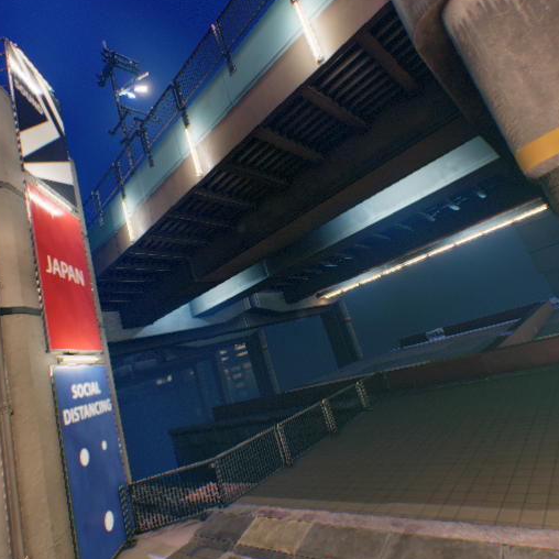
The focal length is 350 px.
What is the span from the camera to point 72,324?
8.91m

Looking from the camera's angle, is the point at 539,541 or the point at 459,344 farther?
the point at 459,344

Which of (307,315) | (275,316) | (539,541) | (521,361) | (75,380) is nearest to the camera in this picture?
(539,541)

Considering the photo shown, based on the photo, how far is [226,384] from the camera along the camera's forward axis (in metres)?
68.7

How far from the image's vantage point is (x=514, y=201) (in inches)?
893

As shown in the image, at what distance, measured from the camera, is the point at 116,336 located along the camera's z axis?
22343mm

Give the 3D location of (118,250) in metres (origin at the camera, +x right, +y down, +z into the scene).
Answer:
(-7.21, -1.34, 15.41)

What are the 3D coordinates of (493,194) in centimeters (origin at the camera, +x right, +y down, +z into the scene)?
(1399, -567, 2339)

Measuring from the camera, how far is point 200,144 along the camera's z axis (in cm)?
1122

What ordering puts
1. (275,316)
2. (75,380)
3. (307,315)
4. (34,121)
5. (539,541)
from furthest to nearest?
1. (307,315)
2. (275,316)
3. (34,121)
4. (75,380)
5. (539,541)

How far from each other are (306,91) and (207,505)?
35.7ft

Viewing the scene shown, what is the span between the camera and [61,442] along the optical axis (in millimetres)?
7326

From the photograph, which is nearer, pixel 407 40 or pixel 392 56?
pixel 407 40

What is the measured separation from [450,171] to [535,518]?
12.8 m

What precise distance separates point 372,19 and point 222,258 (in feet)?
35.6

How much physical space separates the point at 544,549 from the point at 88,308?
10.6 meters

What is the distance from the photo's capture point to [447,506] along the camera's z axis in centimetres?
609

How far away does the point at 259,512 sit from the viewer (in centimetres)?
790

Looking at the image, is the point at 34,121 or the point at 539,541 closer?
the point at 539,541

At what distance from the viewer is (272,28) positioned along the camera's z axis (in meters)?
8.98

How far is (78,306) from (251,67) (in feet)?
26.7

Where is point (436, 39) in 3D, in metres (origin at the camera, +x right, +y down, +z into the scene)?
(2.83, -4.37, 6.29)

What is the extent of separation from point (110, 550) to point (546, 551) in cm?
832
